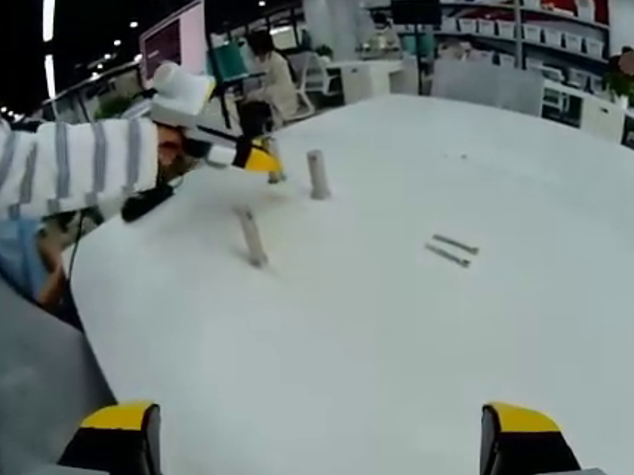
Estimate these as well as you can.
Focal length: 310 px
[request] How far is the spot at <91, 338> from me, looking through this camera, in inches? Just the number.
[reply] 10.1
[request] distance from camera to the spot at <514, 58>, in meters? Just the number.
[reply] 3.515
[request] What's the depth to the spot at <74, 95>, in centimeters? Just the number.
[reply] 351.9
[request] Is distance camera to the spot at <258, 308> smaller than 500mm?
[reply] yes
